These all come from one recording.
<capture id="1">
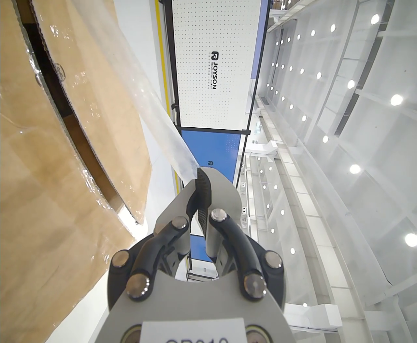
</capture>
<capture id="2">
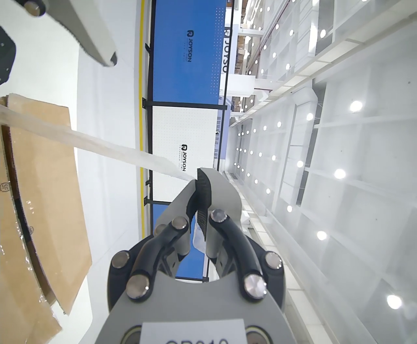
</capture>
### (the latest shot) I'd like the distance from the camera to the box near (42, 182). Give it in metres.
About 0.23 meters

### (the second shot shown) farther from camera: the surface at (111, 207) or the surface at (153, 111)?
The surface at (153, 111)

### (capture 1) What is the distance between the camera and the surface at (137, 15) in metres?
About 1.29 meters

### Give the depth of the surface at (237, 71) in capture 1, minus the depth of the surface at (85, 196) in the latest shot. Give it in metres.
0.54 meters

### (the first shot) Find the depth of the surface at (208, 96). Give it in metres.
About 2.12 meters

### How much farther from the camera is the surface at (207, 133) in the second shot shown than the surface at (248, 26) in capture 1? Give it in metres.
0.67 meters

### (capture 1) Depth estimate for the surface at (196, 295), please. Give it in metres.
About 0.06 meters

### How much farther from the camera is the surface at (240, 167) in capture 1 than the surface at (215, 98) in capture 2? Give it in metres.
0.51 meters

